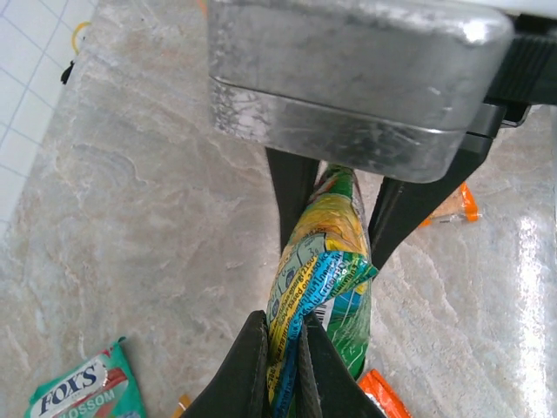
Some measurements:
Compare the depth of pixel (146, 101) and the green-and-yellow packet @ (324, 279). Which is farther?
pixel (146, 101)

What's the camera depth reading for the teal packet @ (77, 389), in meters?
0.366m

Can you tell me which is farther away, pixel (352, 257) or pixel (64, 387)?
pixel (64, 387)

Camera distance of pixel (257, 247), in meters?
0.398m

